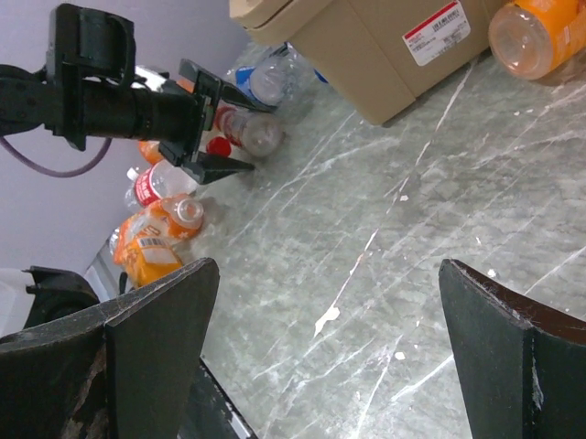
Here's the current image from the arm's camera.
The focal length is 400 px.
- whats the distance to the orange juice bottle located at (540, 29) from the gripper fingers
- The fingertips are 0.254 meters from the orange juice bottle located at (540, 29).
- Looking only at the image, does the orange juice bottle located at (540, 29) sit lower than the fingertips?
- No.
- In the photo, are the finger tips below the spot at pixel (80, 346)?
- No.
